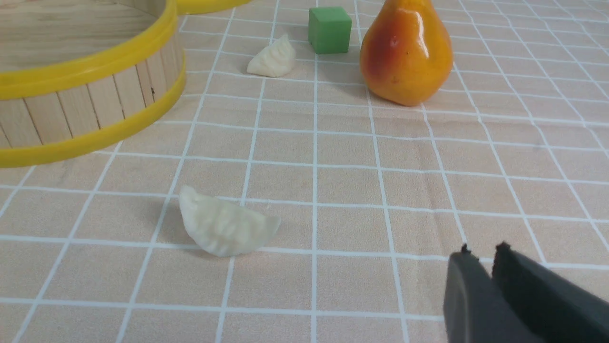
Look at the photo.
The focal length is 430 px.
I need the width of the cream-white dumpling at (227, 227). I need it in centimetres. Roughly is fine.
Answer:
about 3 centimetres
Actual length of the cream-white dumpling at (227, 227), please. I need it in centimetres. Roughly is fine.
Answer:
about 5 centimetres
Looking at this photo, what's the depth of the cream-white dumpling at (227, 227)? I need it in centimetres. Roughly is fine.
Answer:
about 25 centimetres
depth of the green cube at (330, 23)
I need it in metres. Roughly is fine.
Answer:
about 0.44 metres
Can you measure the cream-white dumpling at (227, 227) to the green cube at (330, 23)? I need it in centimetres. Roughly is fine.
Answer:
about 27 centimetres
